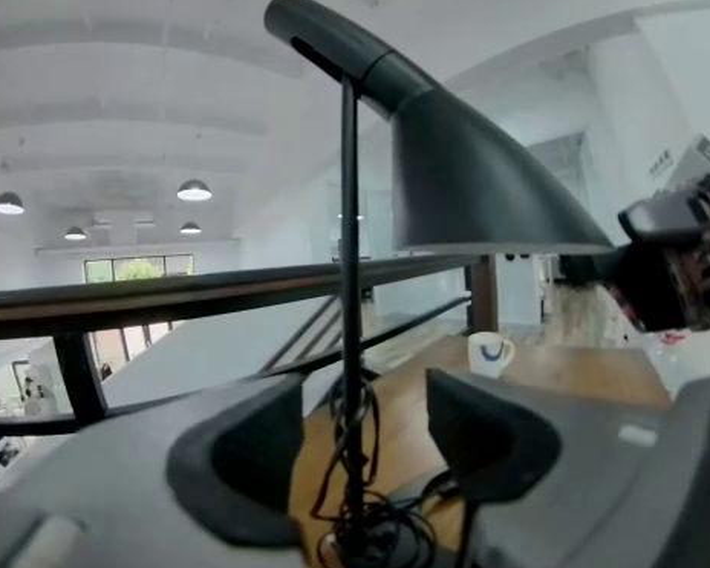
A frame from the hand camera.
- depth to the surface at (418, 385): 0.58 m
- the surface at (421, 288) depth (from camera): 4.25 m
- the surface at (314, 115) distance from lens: 2.65 m
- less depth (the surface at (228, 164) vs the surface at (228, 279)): The surface at (228, 279)
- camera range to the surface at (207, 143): 3.63 m
